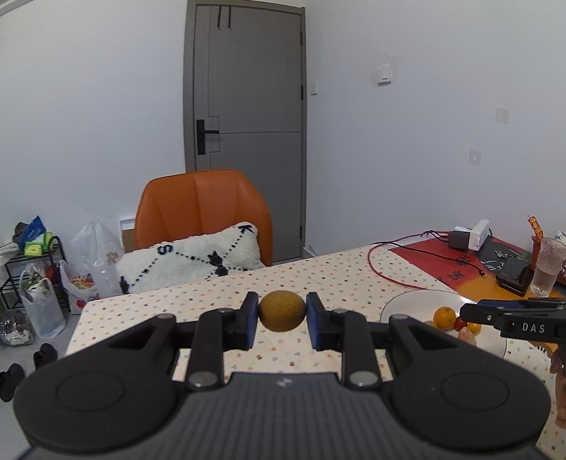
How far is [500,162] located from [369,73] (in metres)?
0.849

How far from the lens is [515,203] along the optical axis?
0.680 m

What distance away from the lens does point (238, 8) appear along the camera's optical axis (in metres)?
1.452

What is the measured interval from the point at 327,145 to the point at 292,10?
3.735 ft

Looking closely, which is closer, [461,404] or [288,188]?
[461,404]

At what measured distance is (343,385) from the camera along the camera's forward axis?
2.34 inches

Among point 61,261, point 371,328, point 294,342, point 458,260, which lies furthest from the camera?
point 61,261

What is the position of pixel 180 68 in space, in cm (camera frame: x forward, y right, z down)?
(148.5, -67.1, -106.3)

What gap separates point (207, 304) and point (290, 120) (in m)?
1.724

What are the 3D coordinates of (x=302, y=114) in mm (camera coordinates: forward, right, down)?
(1918, 143, -862)

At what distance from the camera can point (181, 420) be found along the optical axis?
4.3cm

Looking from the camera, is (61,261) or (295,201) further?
(295,201)

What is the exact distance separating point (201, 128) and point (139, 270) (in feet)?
4.105

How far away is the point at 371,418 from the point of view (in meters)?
0.045

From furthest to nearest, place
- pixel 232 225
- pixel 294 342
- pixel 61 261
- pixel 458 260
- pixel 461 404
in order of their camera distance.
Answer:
pixel 61 261
pixel 232 225
pixel 458 260
pixel 294 342
pixel 461 404

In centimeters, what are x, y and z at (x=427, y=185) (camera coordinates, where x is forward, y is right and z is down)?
(105.9, 62.5, -19.5)

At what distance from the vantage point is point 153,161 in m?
1.620

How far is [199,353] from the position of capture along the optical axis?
0.072m

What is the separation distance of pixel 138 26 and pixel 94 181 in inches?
43.07

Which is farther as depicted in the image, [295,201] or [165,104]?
[295,201]

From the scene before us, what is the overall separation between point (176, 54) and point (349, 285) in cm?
177.2

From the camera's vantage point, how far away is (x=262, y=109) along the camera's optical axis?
1.795m

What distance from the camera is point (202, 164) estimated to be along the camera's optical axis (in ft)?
5.753
